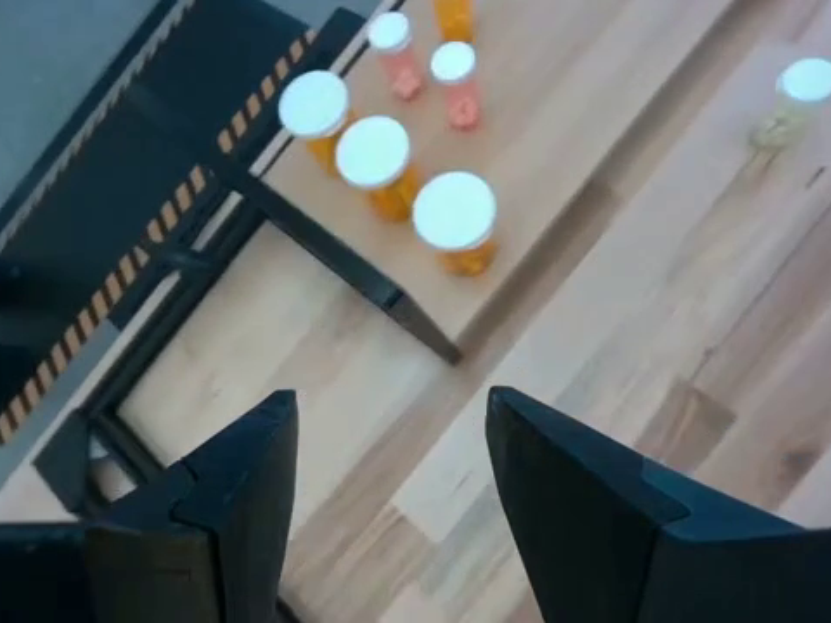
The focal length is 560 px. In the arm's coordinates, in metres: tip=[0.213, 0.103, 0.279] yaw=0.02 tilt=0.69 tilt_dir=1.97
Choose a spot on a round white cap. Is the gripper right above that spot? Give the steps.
Round white cap: at (456, 201)
Spot straight below the gripper: (483, 460)
Offset right in the picture ≈ 0.003 m
Offset up in the picture ≈ 0.136 m
Picture right, in the arm's axes = (cos(yaw), sin(yaw)) = (cos(0.02), sin(0.02)) = (1.000, 0.020)
Picture up, in the arm's axes = (-sin(yaw), cos(yaw)) = (-0.020, 1.000)
Move = offset right × picture right + offset up × picture up = 0.003 × (1.000, 0.020) + 0.136 × (-0.020, 1.000) = (0.000, 0.136) m
Goal = tip + move = (0.213, 0.103) + (0.000, 0.136) = (0.213, 0.239) m
Distance to move = √(0.000² + 0.136²) = 0.136 m
Lined up (within 0.02 m)? 0.136 ≥ 0.02, so no
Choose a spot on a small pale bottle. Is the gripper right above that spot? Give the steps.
Small pale bottle: at (456, 57)
Spot straight below the gripper: (483, 460)
Offset right in the picture ≈ 0.009 m (measured parallel to the ground, though from here the point appears left of the landing spot)
Offset up in the picture ≈ 0.231 m
Picture right, in the arm's axes = (cos(yaw), sin(yaw)) = (cos(0.02), sin(0.02)) = (1.000, 0.020)
Picture up, in the arm's axes = (-sin(yaw), cos(yaw)) = (-0.020, 1.000)
Move = offset right × picture right + offset up × picture up = 0.009 × (1.000, 0.020) + 0.231 × (-0.020, 1.000) = (0.004, 0.231) m
Goal = tip + move = (0.213, 0.103) + (0.004, 0.231) = (0.217, 0.334) m
Distance to move = √(0.004² + 0.231²) = 0.231 m
Lined up (within 0.02 m)? 0.231 ≥ 0.02, so no
